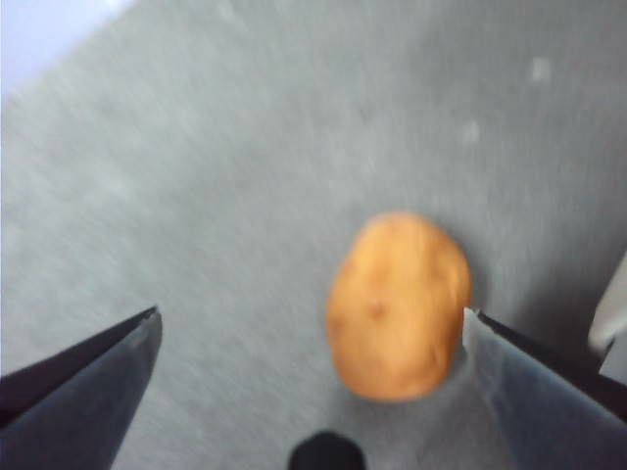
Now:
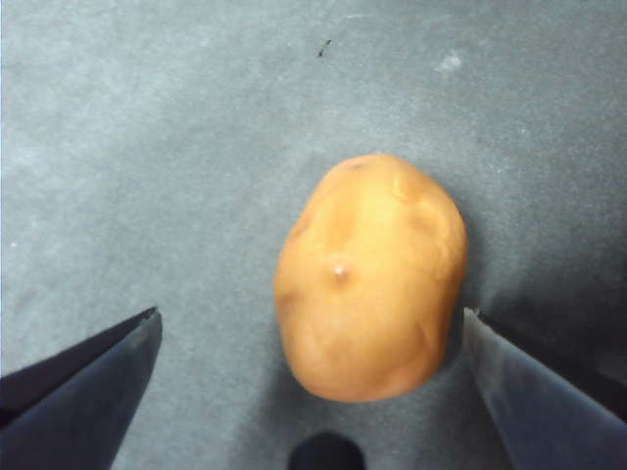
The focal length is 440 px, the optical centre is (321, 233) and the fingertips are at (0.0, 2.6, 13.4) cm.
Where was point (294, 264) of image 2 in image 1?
[343, 299]
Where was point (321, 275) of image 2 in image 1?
[364, 309]
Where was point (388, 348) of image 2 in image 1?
[409, 363]
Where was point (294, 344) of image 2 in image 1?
[341, 357]
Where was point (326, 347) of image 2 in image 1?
[365, 361]
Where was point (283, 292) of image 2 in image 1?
[335, 318]
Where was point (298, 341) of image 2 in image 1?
[344, 355]
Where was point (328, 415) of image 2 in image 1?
[359, 409]
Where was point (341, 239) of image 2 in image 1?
[378, 283]
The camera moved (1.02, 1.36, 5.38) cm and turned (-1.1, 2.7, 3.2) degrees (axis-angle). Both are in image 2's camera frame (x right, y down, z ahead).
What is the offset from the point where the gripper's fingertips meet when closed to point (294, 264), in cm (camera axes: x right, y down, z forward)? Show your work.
Same point in image 1: (343, 299)
Lens distortion: small
Corrected for the turn = (343, 299) rotated by (1.1, -2.7, -3.2) degrees = (326, 290)
Parallax in x = 326 - 294 = 32 px
Pixels from centre = 326 - 321 = 5 px
Depth = (focal length × move right - pixels from centre × move ahead) / parallax = (440 × 1.02 - 5 × 5.38) / 32 = (448.8 - 26.9) / 32 = 421.9 / 32 = 13.2 cm
Right of the camera = (x - centre x) × depth / focal length = (294 - 321) × 13.2 / 440 = -0.8 cm
Down from the camera = (y - centre y) × depth / focal length = (264 - 233) × 13.2 / 440 = 0.9 cm
From the fingertips = (right, down, depth) - fingertips = (-0.8, 0.9, 13.2) - (0.0, 2.6, 13.4) = (-0.8, -1.7, -0.2) cm
Would closing now pinch that exact spot? maybe
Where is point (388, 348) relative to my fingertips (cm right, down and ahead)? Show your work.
Same point in image 1: (409, 363)
Lens distortion: small
Corrected for the turn = (409, 363) rotated by (1.1, -2.7, -3.2) degrees = (394, 348)
Parallax in x = 394 - 388 = 6 px, too small to triangulate
Depth ≈ 12.3 cm
Right of the camera = (x - centre x) × depth / focal length = (388 - 321) × 12.3 / 440 = 1.9 cm
Down from the camera = (y - centre y) × depth / focal length = (348 - 233) × 12.3 / 440 = 3.2 cm
From the fingertips = (right, down, depth) - fingertips = (1.9, 3.2, 12.3) - (0.0, 2.6, 13.4) = (1.9, 0.6, -1.1) cm
Would closing now pinch that exact spot? yes
